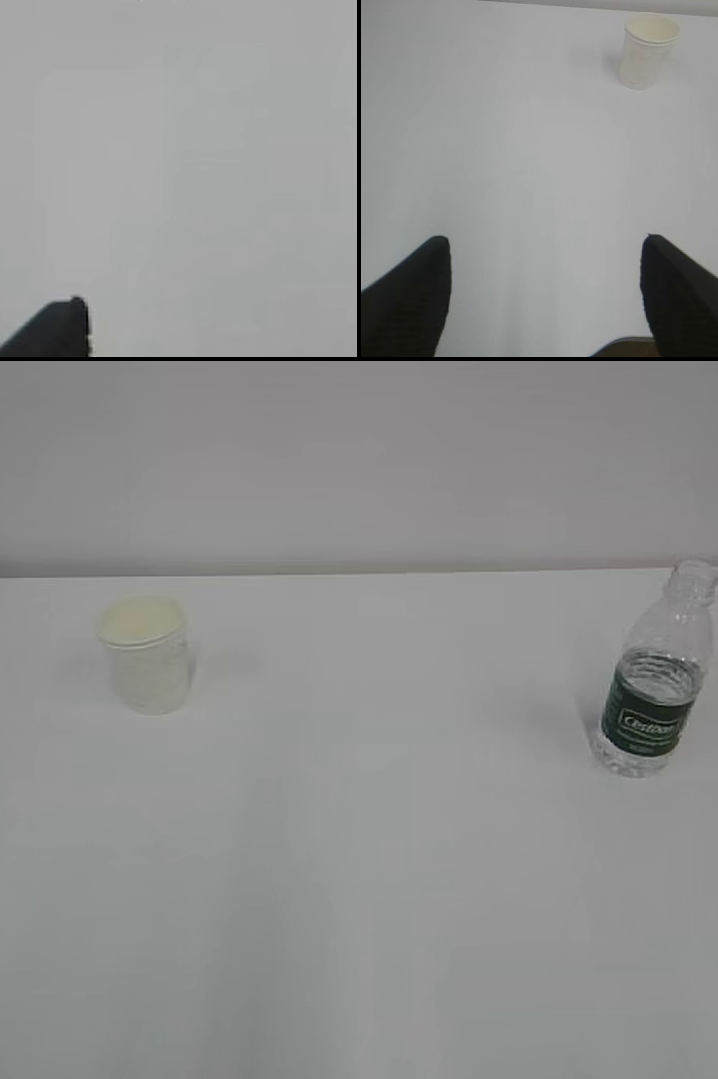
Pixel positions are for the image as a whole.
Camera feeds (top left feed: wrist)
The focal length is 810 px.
**Question:** Tell me how far into the scene the spot at (246, 39) sits, measured from the camera.
**Answer:** 0.44 m.

**Question:** Find the depth of the spot at (256, 153).
**Answer:** 0.40 m.

**Question:** Please report the distance between the lens and the spot at (216, 322).
**Answer:** 0.35 m.

**Question:** I want to know how far the spot at (293, 214) is from the camera.
**Answer:** 0.38 m.

**Question:** So how far away from us is the spot at (182, 72) in this picture?
**Answer:** 0.43 m.

**Question:** Distance of the spot at (246, 39) relative to the spot at (277, 163)?
**Answer:** 0.09 m.

